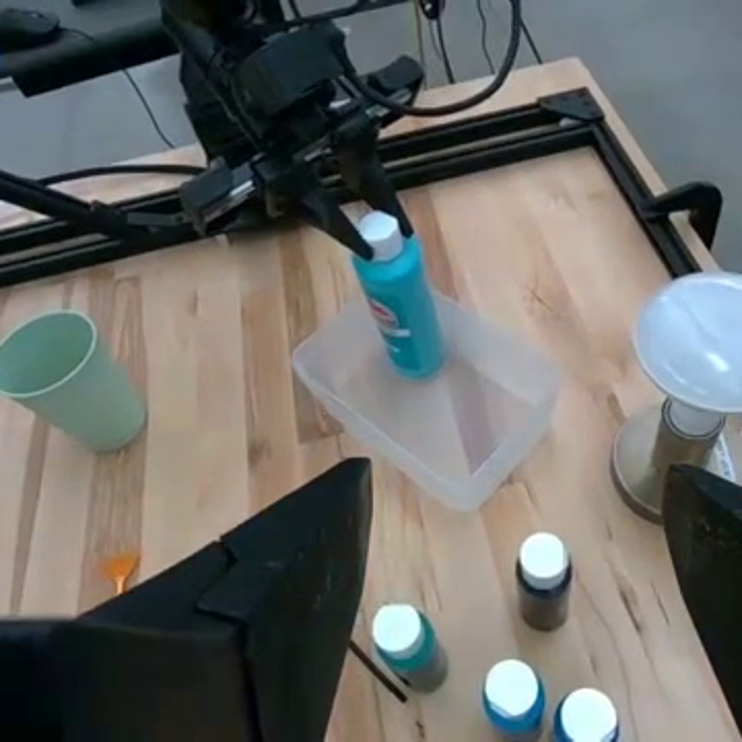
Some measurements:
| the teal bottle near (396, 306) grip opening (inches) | 1.8 |
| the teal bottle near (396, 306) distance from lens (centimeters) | 48.4 |
